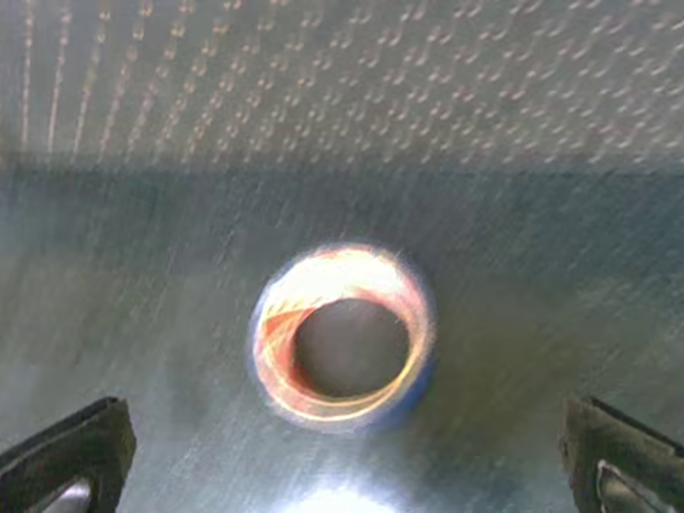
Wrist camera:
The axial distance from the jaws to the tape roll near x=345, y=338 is 6.2 inches.
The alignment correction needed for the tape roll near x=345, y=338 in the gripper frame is 0.1 inches to the left and 4.1 inches down.
